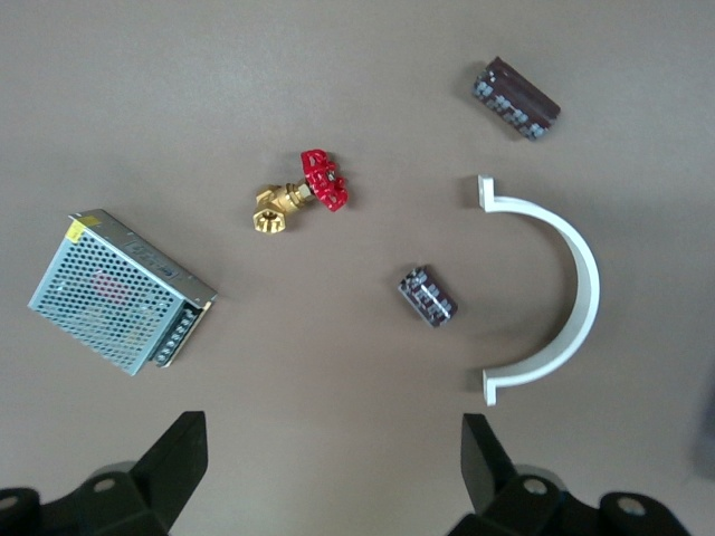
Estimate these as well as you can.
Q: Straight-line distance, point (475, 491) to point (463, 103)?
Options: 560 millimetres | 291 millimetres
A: 291 millimetres
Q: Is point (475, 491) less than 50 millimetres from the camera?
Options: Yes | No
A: No
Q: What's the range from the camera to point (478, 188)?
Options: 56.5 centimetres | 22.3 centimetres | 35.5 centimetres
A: 35.5 centimetres
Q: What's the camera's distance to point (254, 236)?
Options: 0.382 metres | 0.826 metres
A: 0.382 metres
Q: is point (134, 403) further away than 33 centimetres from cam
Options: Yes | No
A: Yes
